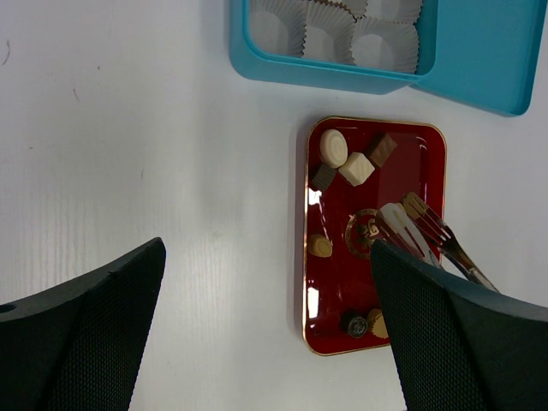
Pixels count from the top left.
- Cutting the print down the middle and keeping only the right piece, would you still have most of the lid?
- Yes.
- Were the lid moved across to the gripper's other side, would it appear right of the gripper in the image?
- No.
